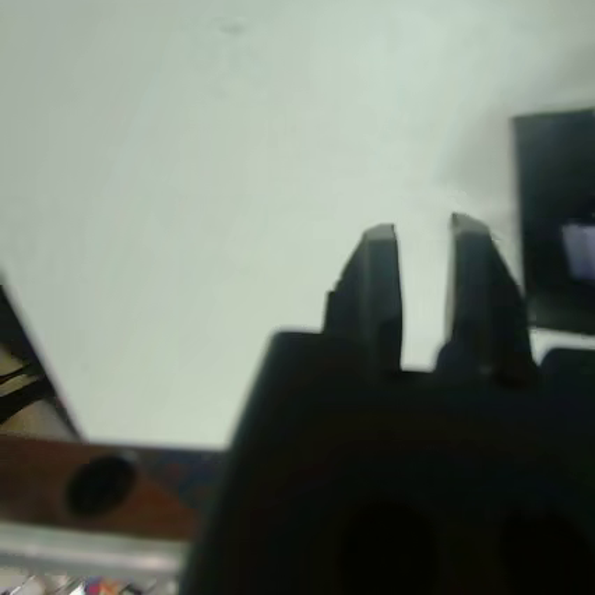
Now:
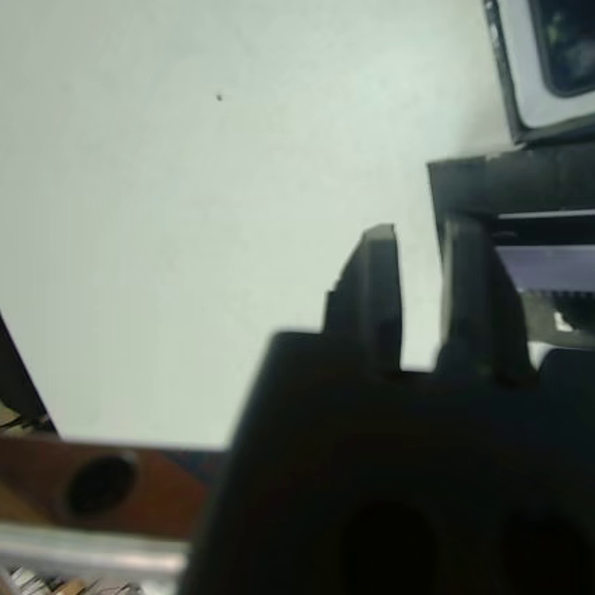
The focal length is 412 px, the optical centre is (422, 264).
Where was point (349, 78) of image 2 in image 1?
[411, 12]
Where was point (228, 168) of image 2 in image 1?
[259, 118]
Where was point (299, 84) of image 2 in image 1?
[349, 18]
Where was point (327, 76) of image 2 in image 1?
[384, 8]
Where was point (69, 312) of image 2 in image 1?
[85, 267]
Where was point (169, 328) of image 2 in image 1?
[188, 292]
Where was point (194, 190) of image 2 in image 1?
[221, 142]
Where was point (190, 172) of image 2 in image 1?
[217, 121]
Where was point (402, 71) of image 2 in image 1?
[480, 3]
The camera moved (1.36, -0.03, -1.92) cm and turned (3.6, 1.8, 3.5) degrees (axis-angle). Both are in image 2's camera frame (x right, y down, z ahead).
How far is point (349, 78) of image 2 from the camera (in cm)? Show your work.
In image 1: (411, 12)
Lens distortion: small
Without the rotation = (411, 12) rotated by (-3.6, -1.8, -3.5) degrees = (385, 47)
Parallax in x = 385 − 349 = 36 px
Pixels from centre = 385 − 422 = -37 px
Depth = (focal length × move right − pixels from centre × move ahead) / parallax = (412 × 1.36 − (-37) × (-1.92)) / 36 = (560.32 − 71.04) / 36 = 489.28 / 36 = 13.6 cm
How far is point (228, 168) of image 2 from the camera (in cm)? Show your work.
In image 1: (259, 118)
Lens distortion: small
Without the rotation = (259, 118) rotated by (-3.6, -1.8, -3.5) degrees = (239, 155)
Parallax in y = 155 − 168 = -13 px
Pixels from centre = 155 − 264 = -109 px
Depth = (focal length × move down − pixels from centre × move ahead) / parallax = (412 × (-0.03) − (-109) × (-1.92)) / (-13) = (-12.36 − 209.28) / (-13) = -221.64 / (-13) = 17.0 cm
